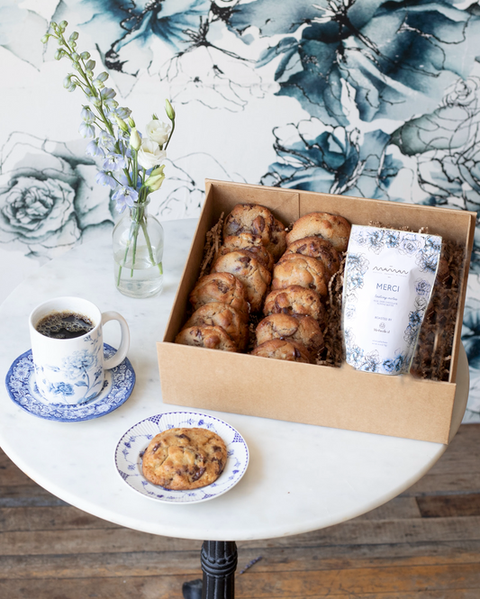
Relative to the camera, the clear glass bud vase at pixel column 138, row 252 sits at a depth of 136 centimetres.
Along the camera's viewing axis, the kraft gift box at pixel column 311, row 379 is 110 centimetres out.
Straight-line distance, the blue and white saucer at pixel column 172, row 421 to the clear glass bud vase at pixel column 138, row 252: 31 centimetres.
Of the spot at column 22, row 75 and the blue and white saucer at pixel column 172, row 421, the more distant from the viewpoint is the spot at column 22, row 75.
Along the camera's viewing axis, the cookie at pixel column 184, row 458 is 107 centimetres out.
